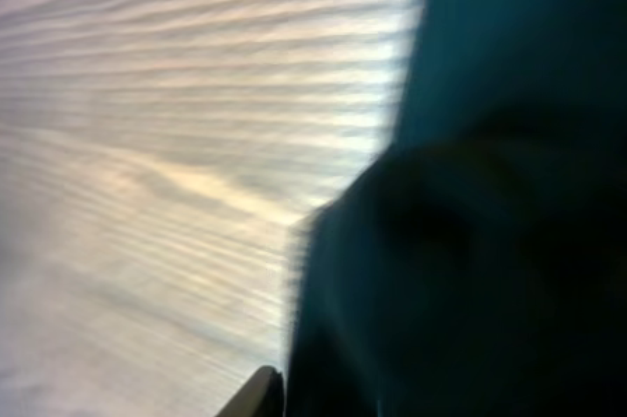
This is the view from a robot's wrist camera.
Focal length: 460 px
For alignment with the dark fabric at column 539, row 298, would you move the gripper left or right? right
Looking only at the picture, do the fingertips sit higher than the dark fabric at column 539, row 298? no
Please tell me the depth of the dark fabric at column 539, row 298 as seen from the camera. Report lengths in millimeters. 136
